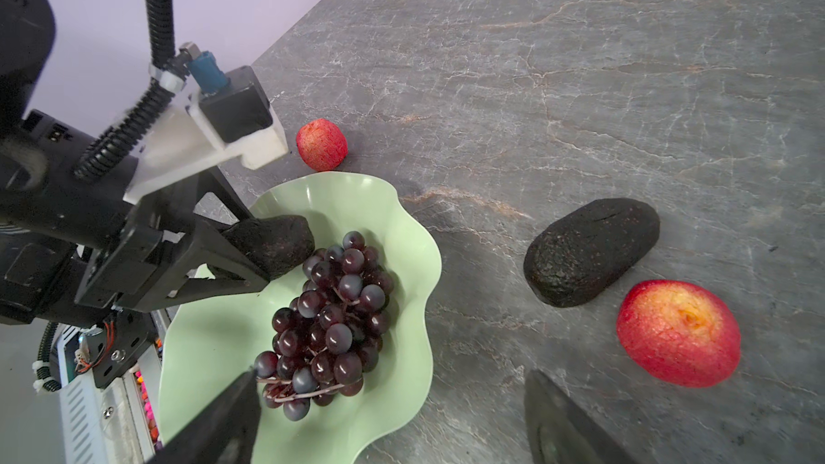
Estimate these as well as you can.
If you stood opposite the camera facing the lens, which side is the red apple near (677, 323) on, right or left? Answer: left
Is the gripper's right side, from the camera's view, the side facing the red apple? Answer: yes
